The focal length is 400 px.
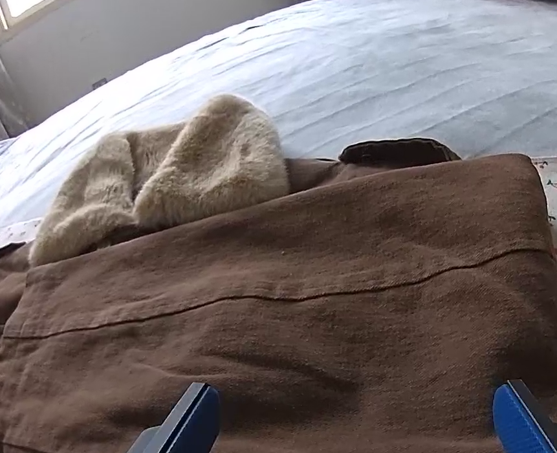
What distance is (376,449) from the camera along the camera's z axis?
0.422 ft

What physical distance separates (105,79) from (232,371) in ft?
7.454

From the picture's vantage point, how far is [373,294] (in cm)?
18.9

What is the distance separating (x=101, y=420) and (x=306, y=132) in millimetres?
351

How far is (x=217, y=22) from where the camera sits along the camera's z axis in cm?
214.7

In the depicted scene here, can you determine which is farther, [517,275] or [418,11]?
[418,11]

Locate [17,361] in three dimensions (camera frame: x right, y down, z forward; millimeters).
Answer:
(-191, 85, 228)

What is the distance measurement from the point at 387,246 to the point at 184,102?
56.3cm

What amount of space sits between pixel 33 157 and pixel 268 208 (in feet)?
2.558

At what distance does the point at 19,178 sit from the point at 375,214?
77.1cm

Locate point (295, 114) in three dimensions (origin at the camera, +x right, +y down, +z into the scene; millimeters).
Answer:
(18, -139, 484)

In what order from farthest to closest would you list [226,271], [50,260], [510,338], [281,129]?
[281,129], [50,260], [226,271], [510,338]

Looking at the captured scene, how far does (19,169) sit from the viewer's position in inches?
30.04

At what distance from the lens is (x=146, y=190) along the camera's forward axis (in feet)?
1.002

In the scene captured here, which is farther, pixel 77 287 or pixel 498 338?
pixel 77 287

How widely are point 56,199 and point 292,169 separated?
0.813ft

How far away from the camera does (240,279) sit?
0.216 meters

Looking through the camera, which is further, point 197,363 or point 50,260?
point 50,260

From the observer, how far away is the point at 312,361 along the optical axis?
0.548ft

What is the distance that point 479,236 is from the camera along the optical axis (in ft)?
0.612

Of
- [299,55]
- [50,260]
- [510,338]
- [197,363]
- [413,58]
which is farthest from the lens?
[299,55]

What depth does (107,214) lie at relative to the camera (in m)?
0.322

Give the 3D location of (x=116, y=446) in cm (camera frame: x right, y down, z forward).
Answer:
(-8.2, 9.9, 15.7)
